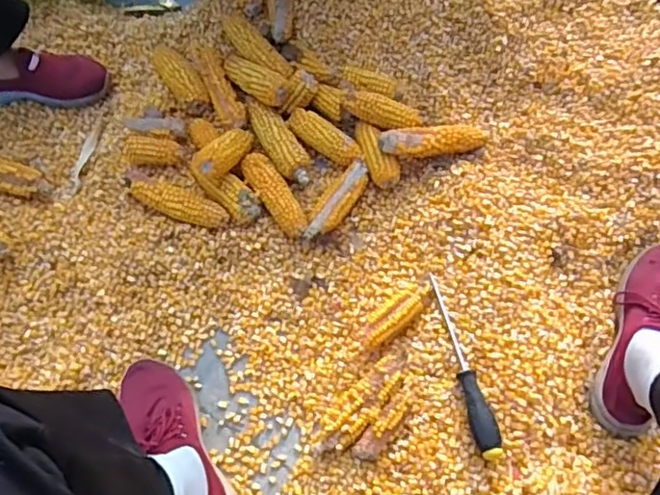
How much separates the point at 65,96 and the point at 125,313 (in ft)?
1.288

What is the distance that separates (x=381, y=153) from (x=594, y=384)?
43.0 cm

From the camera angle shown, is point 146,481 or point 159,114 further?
point 159,114

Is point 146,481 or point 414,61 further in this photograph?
point 414,61

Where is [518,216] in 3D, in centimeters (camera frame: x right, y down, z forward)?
(27.0, -4.5, 83.4)

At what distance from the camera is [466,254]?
32.12 inches

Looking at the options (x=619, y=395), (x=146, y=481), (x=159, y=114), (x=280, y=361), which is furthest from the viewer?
(x=159, y=114)

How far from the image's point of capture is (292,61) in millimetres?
939

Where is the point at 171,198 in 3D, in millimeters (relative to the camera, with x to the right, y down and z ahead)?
(-227, -70, 836)

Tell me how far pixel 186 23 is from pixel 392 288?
0.579 metres

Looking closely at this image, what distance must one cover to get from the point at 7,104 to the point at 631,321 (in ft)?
3.236

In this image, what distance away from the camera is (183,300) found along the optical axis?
32.84 inches

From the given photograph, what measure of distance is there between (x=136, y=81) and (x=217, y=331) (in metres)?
0.457

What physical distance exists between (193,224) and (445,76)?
46.4cm

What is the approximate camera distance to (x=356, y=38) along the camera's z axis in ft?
3.171

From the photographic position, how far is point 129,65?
3.231ft

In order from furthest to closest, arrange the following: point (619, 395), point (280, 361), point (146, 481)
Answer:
point (280, 361), point (619, 395), point (146, 481)

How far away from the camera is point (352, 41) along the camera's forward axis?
0.968m

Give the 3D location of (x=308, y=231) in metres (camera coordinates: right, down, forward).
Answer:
(-0.031, -0.023, 0.841)

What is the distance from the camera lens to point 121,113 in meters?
0.944

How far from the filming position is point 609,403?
0.729m

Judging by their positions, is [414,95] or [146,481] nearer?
[146,481]

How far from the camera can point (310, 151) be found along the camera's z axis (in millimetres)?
927
